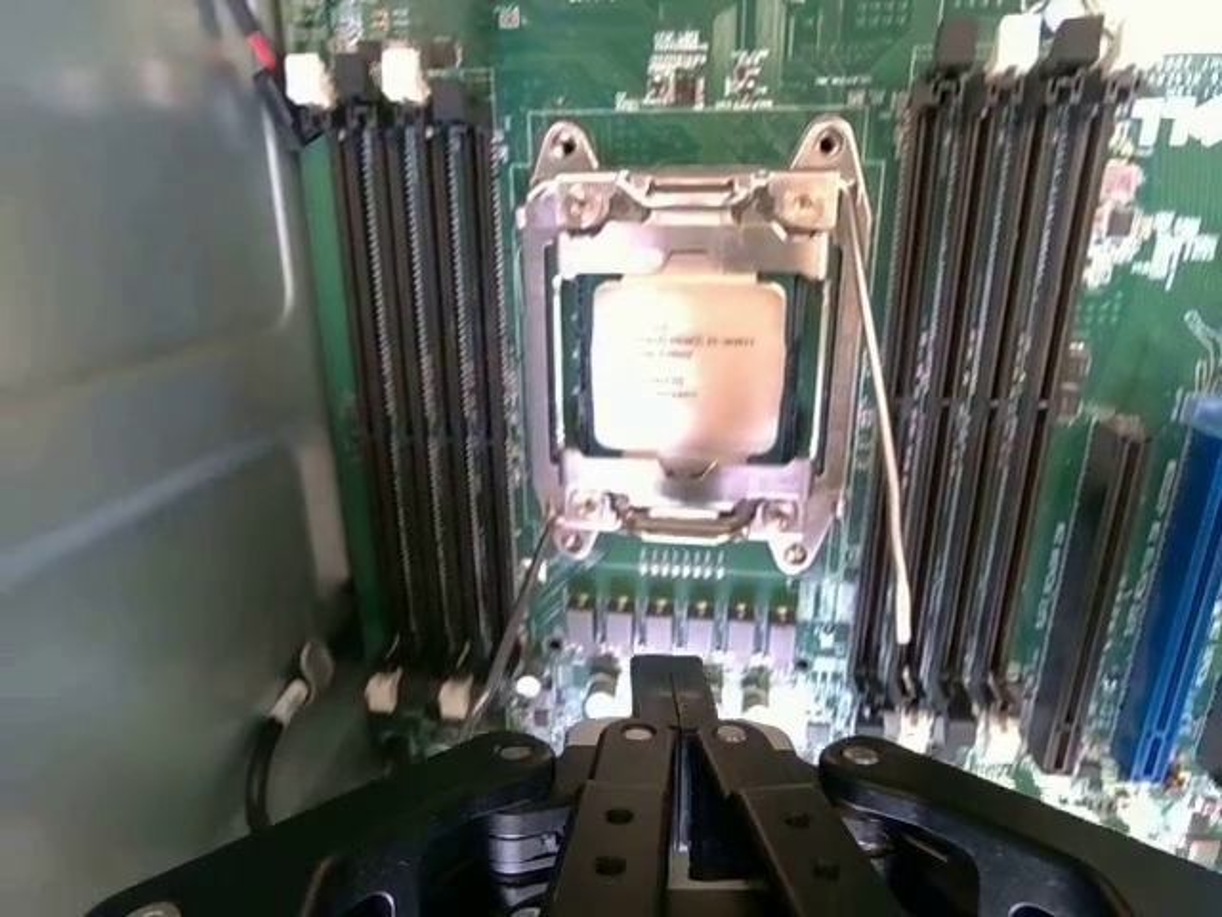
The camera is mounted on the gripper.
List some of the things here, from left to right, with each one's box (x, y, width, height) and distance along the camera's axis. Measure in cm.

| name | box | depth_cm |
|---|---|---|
| black cable | [244, 718, 40, 115] | 17.1 |
| green motherboard | [283, 0, 939, 865] | 15.7 |
| black expansion slot | [325, 80, 189, 592] | 17.2 |
| black memory slot | [330, 132, 77, 483] | 16.6 |
| black memory slot | [363, 126, 65, 522] | 17.8 |
| black memory slot | [380, 126, 73, 533] | 17.4 |
| black memory slot | [403, 120, 63, 545] | 16.8 |
| black memory slot | [422, 128, 67, 539] | 17.6 |
| black memory slot | [470, 128, 44, 510] | 17.6 |
| silver processor chip | [590, 273, 197, 187] | 16.8 |
| black expansion slot | [852, 19, 126, 709] | 14.7 |
| black memory slot | [853, 84, 85, 623] | 15.0 |
| black memory slot | [913, 78, 78, 631] | 15.3 |
| black memory slot | [930, 82, 99, 632] | 14.9 |
| black memory slot | [943, 78, 92, 615] | 14.7 |
| black memory slot | [966, 76, 92, 627] | 16.8 |
| black expansion slot | [972, 17, 164, 696] | 13.5 |
| black memory slot | [991, 99, 124, 587] | 14.5 |
| black expansion slot | [1023, 416, 128, 358] | 16.1 |
| blue expansion slot | [1111, 395, 111, 386] | 17.2 |

